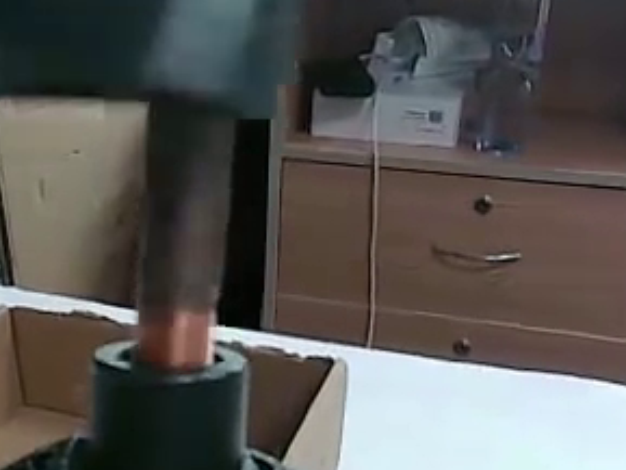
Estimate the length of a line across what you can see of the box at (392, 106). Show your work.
Physical span ≈ 25.3 cm
Opposite edges: (312, 100), (459, 112)
Apparent span = √((459 - 312)² + (112 - 100)²) = 147 px
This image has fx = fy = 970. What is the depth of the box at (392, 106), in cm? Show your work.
Depth = focal length · physical span / apparent span = 970 · 25.3 / 147 = 166.9 cm
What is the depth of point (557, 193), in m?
1.572
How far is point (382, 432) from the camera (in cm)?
42.8
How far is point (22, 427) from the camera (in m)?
0.419
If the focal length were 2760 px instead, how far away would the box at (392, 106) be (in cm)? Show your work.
Depth = focal length · physical span / apparent span = 2760 · 25.3 / 147 = 475.0 cm
